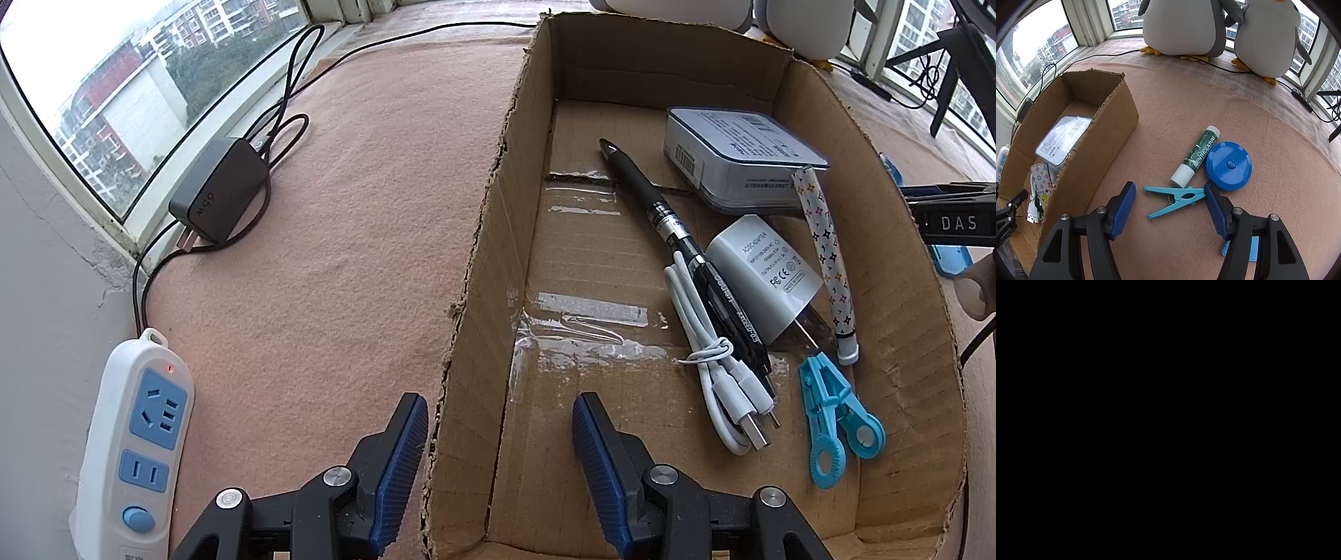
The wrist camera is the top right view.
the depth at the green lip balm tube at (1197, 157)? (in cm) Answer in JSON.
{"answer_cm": 12.1}

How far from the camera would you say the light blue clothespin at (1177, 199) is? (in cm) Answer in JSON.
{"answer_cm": 10.9}

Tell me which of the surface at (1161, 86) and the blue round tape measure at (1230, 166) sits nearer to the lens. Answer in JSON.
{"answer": "blue round tape measure at (1230, 166)"}

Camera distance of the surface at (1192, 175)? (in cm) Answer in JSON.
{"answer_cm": 11.9}

